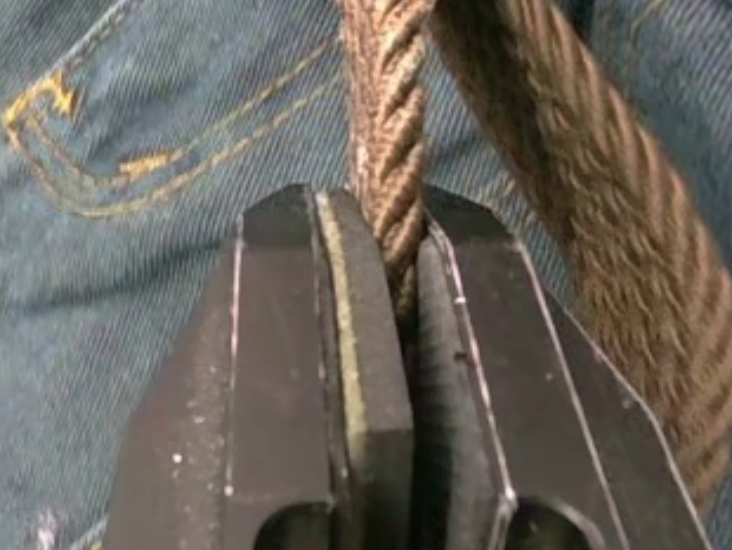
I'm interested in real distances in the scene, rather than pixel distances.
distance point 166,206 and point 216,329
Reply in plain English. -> Taking depth into account, point 166,206 and point 216,329 are 0.107 m apart.
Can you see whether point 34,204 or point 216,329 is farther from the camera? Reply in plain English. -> Of point 34,204 and point 216,329, the one farther from the camera is point 34,204.
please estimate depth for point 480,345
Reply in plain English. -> In this image, the depth of point 480,345 is roughly 0.066 m.
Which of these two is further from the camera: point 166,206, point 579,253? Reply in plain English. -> Of point 166,206 and point 579,253, the one farther from the camera is point 166,206.
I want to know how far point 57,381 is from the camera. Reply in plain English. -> The camera sees point 57,381 at a depth of 0.178 m.
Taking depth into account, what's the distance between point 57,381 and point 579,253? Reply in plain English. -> The distance of point 57,381 from point 579,253 is about 0.115 m.
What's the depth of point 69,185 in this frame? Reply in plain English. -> Point 69,185 lies at roughly 0.178 m from the camera.
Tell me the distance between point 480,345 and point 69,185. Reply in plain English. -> The straight-line distance between point 480,345 and point 69,185 is 0.131 m.
